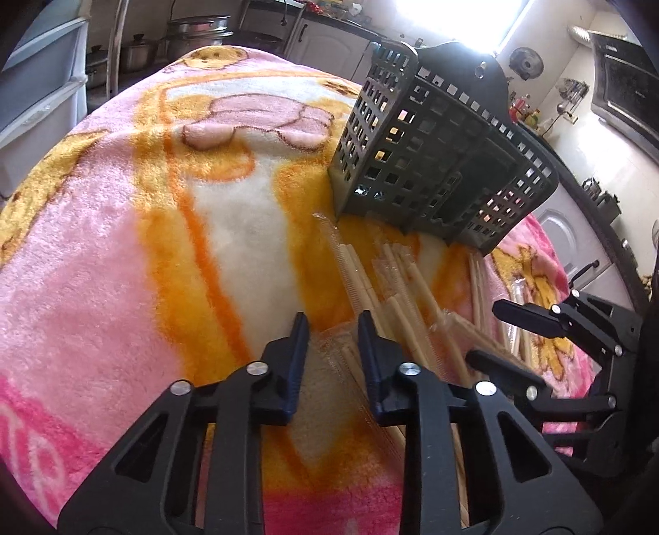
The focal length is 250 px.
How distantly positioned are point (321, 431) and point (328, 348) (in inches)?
1.60

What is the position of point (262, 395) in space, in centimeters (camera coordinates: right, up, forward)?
(-2.0, -4.1, 7.0)

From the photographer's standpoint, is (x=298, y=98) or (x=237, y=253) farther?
(x=298, y=98)

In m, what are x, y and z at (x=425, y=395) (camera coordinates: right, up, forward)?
(0.028, -0.039, 0.063)

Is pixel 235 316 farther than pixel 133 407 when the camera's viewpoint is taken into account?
Yes

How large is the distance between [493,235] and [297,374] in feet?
0.746

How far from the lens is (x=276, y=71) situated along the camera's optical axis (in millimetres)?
350

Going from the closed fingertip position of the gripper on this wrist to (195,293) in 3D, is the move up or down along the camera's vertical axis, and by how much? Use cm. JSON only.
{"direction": "up", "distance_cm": 2.0}

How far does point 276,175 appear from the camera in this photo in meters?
0.176

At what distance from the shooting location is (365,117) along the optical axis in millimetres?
148

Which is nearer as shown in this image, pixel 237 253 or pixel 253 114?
pixel 237 253

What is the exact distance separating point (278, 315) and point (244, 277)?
0.084 feet

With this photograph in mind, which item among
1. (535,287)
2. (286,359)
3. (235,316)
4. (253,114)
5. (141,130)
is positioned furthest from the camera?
(535,287)

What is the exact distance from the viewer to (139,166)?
134 millimetres

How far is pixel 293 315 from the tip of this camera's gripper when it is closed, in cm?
2.1

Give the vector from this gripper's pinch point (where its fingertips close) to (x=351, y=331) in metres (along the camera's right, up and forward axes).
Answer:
(0.012, -0.001, -0.003)

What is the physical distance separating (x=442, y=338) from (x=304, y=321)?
9.0 centimetres

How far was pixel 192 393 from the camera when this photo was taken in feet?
0.207

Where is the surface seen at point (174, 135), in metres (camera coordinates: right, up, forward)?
(-0.121, 0.100, 0.155)

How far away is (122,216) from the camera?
4.37 inches

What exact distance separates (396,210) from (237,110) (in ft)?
0.624

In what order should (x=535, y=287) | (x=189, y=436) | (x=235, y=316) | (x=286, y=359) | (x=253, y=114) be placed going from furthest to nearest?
(x=535, y=287), (x=253, y=114), (x=235, y=316), (x=286, y=359), (x=189, y=436)

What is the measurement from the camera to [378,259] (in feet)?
0.536

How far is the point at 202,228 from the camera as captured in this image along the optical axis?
0.129m

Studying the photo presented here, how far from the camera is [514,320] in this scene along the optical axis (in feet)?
0.445

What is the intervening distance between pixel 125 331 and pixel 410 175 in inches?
7.14

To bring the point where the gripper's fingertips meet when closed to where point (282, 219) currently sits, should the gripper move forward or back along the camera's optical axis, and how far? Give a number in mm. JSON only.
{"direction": "forward", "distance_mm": 24}
